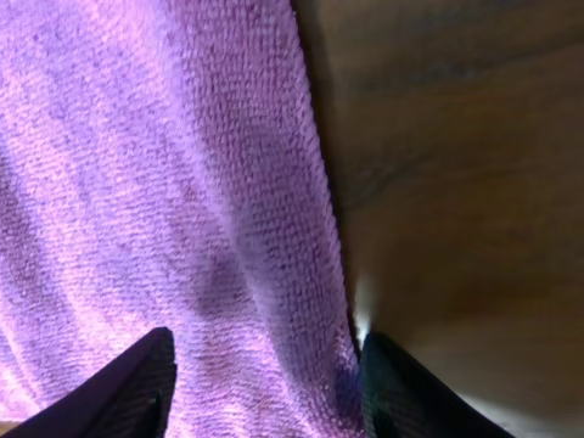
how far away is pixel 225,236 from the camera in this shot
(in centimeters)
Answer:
9.4 cm
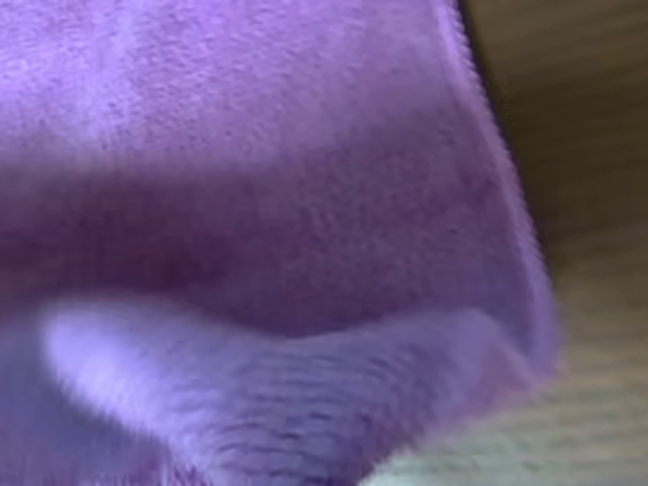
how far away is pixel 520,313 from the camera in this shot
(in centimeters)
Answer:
16.0 cm
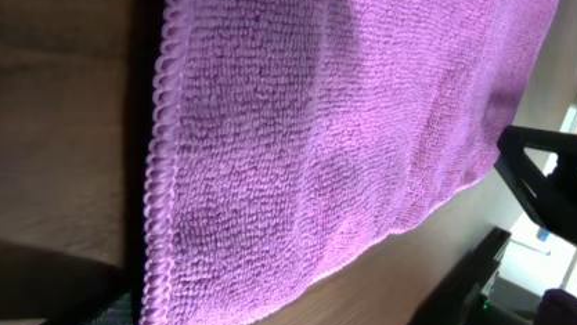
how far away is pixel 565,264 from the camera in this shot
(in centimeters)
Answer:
343.3 cm
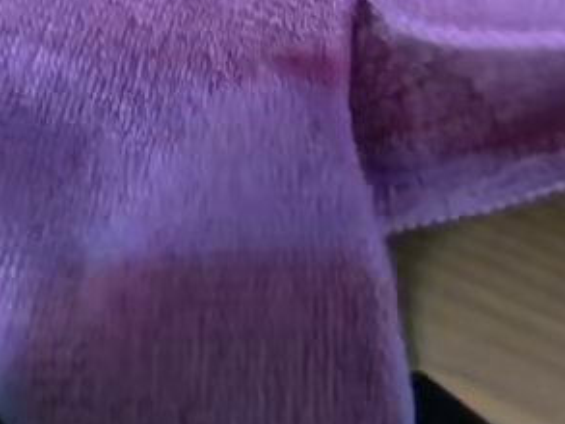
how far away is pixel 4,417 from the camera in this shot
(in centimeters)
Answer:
7.9 cm
